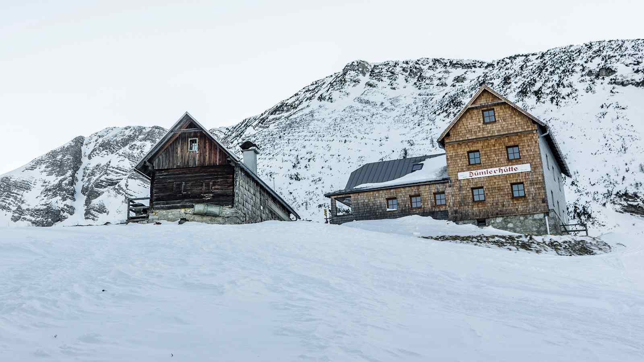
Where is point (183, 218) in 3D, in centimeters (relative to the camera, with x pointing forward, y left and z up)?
(2667, 696, -189)

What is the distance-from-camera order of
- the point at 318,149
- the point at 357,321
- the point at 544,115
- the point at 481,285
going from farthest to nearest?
the point at 318,149 > the point at 544,115 > the point at 481,285 > the point at 357,321

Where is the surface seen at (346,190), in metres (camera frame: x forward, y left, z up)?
(31.89, -1.49, -0.54)

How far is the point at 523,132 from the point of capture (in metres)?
28.0

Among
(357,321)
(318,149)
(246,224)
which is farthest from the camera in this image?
(318,149)

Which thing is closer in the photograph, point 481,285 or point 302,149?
point 481,285

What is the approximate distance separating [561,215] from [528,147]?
239 inches

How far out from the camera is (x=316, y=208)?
5662cm

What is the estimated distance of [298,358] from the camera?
230 inches

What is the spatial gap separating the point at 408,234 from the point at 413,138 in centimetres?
5166

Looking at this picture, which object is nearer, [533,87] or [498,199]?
[498,199]

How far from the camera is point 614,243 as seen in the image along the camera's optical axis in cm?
2638

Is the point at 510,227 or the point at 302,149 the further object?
the point at 302,149

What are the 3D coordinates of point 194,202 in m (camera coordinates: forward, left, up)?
(28.08, 6.73, -1.16)

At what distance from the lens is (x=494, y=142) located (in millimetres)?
28500

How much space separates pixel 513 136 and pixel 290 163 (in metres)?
47.2

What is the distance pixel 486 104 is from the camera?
28.9 m

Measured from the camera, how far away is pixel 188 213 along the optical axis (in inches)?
1093

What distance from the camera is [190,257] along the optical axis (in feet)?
41.2

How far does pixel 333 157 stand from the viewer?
73.8 m

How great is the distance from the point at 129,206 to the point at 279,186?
1462 inches

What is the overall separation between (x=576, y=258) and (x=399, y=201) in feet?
41.6

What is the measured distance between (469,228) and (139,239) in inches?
634
